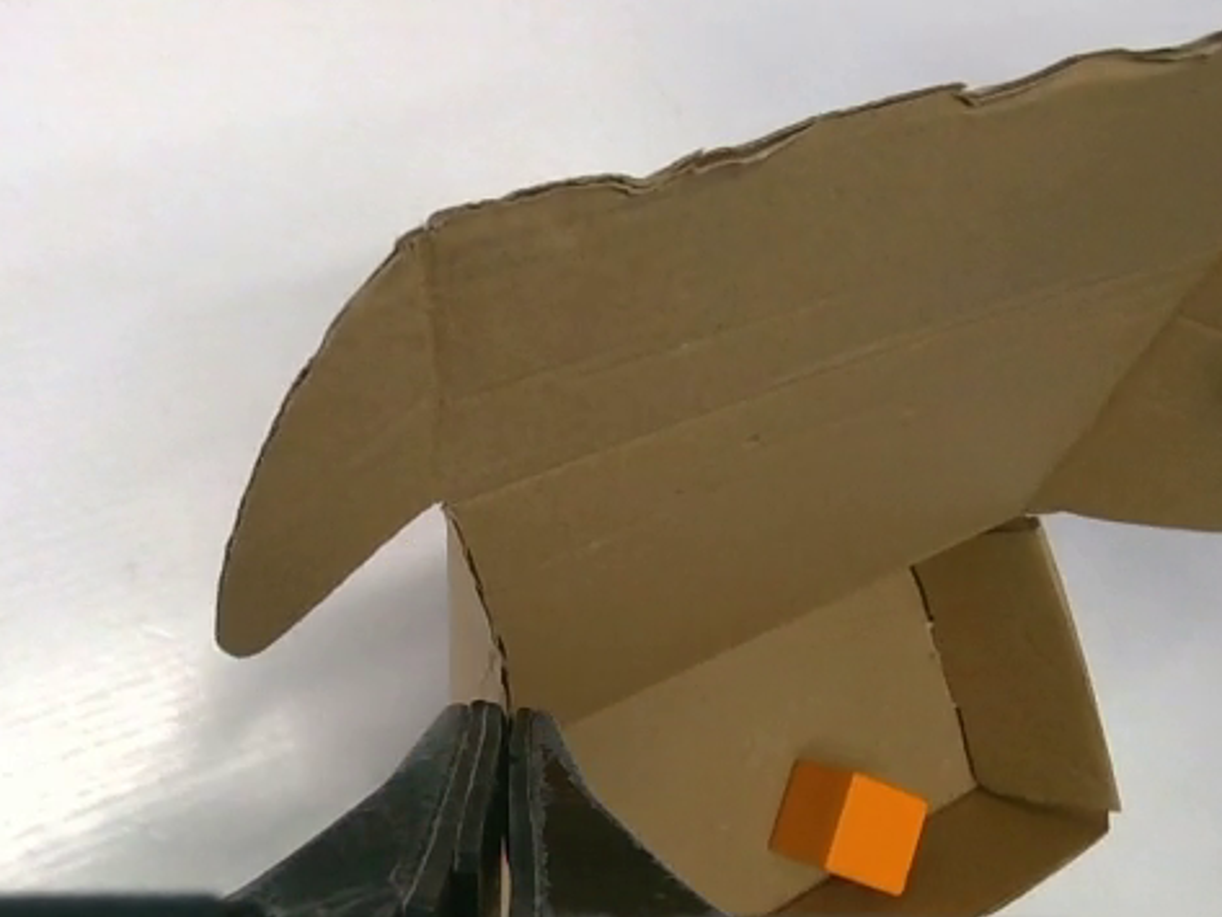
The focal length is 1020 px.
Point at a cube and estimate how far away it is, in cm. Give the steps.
Location: (848, 827)
Opposite edges: (782, 804), (915, 846)
Span in pixels = √((915 - 782)² + (846 - 804)²) = 139 px
Physical span ≈ 3.8 cm
Distance from the camera = focal length × physical span / span in pixels = 1020 × 3.8 / 139 = 27.9 cm
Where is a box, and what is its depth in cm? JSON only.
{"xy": [789, 370], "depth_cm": 15.2}
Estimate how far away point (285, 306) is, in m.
0.292
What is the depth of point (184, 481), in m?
0.274
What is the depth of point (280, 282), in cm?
29.3
